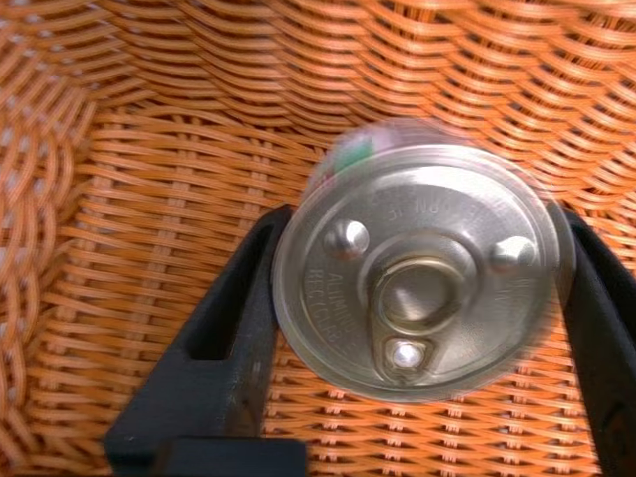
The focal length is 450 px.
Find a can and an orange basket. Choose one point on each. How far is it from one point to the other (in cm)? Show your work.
Can: at (423, 261), depth ≈ 9.6 cm
Orange basket: at (140, 109), depth ≈ 15.5 cm
Offset across the image ≈ 10.4 cm
Depth offset = 15.5 − 9.6 = 5.9 cm
Distance = √(offset across the image² + depth offset²) = √(10.4² + 5.9²) = 12.0 cm
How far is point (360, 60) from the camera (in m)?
0.127
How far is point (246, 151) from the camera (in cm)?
16.2
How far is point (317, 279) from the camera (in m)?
0.098
